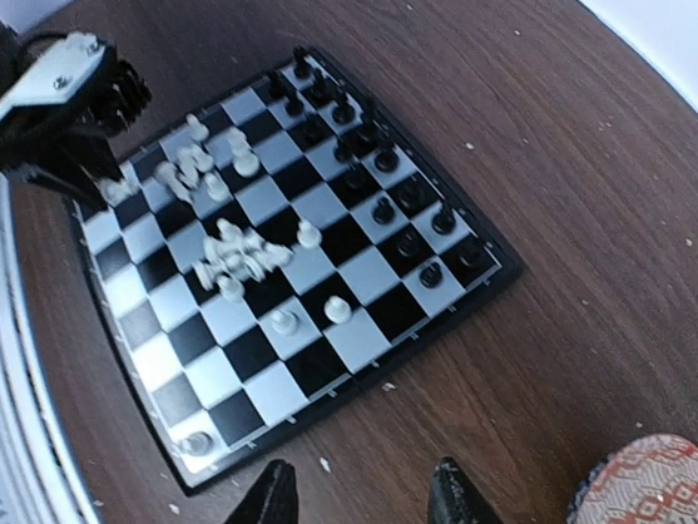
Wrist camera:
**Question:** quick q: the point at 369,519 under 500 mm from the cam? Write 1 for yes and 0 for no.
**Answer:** 1

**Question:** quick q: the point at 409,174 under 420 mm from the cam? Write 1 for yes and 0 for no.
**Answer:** 1

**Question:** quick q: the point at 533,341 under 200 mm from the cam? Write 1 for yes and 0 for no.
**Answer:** 0

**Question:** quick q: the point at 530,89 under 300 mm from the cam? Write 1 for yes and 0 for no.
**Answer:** 0

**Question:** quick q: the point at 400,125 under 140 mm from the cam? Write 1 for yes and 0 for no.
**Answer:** 0

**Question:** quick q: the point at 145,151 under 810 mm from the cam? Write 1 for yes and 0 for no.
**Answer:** 1

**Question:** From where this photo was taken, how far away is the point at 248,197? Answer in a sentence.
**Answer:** Relative to the camera, the point at 248,197 sits at a depth of 316 mm.

